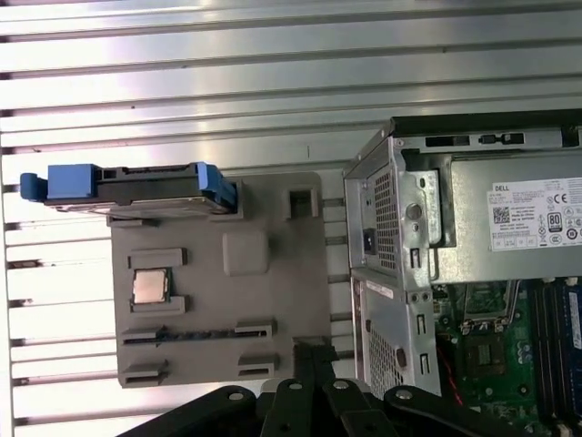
Does the processor chip at column 150, row 285 fall inside the left half of the frame?
yes
Pulled directly away from the camera, would the processor chip at column 150, row 285 lead the way ahead of the disk at column 137, row 187?
yes
